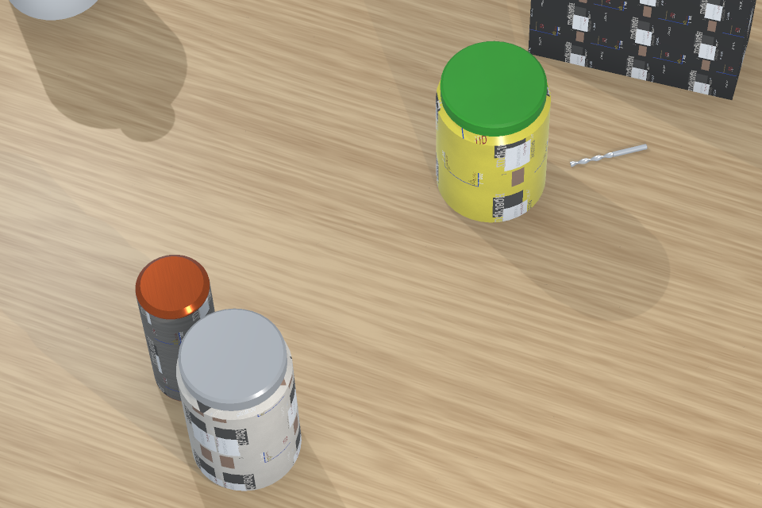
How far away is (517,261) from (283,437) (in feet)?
0.849

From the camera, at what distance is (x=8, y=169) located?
1849 mm

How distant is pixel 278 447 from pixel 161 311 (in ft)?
0.427

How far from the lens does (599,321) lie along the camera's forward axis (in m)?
1.763

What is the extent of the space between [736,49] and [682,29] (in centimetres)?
4.5

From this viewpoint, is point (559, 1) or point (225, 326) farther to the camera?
point (559, 1)

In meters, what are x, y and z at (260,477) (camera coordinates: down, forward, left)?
(0.162, 1.675, 0.087)

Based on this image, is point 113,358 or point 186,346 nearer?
point 186,346

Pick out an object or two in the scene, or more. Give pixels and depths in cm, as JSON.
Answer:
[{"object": "can", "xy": [171, 311], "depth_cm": 162.3}]

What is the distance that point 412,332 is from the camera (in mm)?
1763

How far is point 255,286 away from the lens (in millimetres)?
1787

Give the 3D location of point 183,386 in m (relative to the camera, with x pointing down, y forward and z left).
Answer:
(0.092, 1.604, 0.137)

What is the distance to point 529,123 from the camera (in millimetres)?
1712

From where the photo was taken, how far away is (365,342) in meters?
1.759

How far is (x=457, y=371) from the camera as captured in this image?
1.744 metres

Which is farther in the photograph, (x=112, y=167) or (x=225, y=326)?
(x=112, y=167)

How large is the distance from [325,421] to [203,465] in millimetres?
102

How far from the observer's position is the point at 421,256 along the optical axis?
179.7cm
